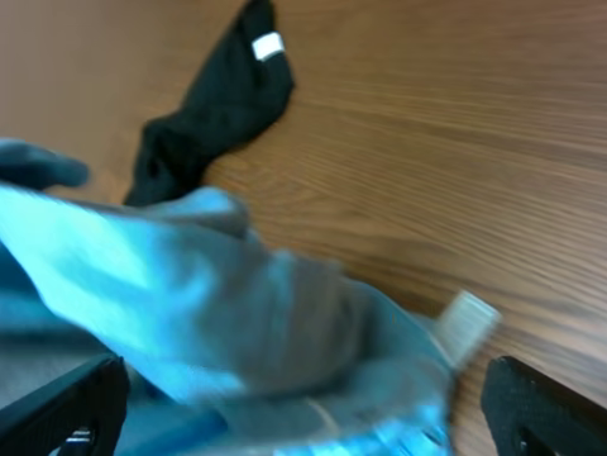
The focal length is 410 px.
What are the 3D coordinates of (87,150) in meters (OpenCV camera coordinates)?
(-0.430, -0.155, 0.814)

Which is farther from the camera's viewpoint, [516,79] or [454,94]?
[454,94]

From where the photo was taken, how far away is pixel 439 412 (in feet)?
0.831

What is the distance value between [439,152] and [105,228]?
0.288 m

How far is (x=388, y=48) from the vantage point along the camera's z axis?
15.98 inches

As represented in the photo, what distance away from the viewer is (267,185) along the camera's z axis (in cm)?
46.2

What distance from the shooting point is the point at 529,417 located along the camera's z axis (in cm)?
7.7

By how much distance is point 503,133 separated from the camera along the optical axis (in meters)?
0.301

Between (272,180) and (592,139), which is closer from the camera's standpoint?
(592,139)

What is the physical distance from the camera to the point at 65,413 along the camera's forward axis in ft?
0.233

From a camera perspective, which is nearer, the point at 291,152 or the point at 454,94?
the point at 454,94

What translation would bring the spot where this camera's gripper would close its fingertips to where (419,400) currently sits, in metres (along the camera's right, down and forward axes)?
(0.067, 0.066, 0.143)

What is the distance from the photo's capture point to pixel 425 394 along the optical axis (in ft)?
0.792

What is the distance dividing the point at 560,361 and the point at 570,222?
0.085 metres

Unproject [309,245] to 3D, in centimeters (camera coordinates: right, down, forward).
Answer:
(0.5, 1.6, 39.3)

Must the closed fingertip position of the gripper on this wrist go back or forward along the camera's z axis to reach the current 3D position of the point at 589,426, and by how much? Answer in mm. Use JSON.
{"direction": "back", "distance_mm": 34}

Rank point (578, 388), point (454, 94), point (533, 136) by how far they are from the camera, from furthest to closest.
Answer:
1. point (454, 94)
2. point (533, 136)
3. point (578, 388)

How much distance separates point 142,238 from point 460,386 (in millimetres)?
240

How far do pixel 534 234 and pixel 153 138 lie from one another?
1.441ft

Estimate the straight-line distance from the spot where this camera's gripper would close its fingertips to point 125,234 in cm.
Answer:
5.5

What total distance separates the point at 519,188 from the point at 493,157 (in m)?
0.032

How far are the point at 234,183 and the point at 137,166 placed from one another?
15.8 centimetres

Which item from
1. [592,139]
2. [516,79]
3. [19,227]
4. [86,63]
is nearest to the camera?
[19,227]

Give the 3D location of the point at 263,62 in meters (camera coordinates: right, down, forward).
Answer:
(-0.051, -0.213, 0.527)

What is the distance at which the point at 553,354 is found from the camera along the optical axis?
240 mm

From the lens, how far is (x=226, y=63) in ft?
1.845

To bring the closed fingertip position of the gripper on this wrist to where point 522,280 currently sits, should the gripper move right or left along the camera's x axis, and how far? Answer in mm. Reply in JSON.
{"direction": "right", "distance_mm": 141}
